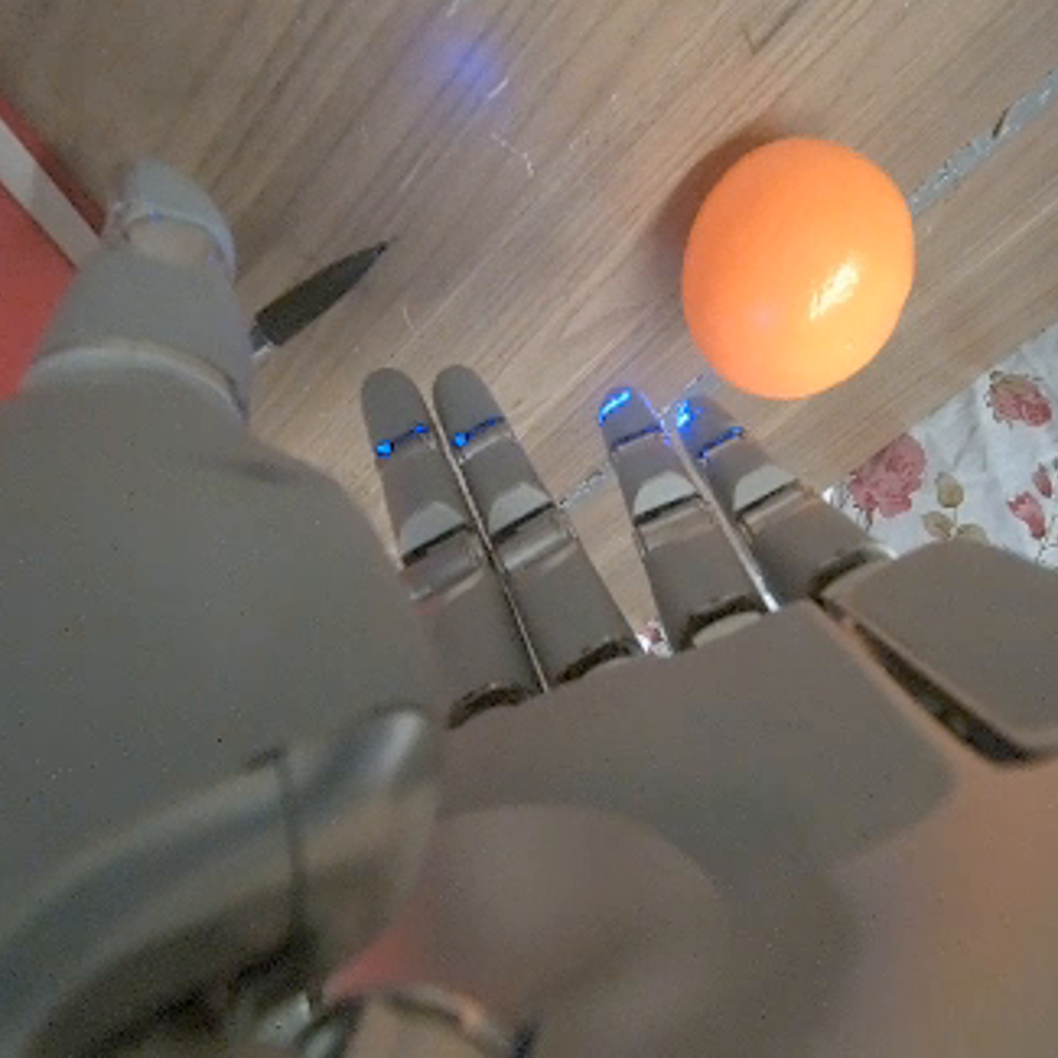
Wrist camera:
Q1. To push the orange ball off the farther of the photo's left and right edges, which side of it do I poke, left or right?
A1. right

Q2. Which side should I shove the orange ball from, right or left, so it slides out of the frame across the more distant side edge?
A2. right

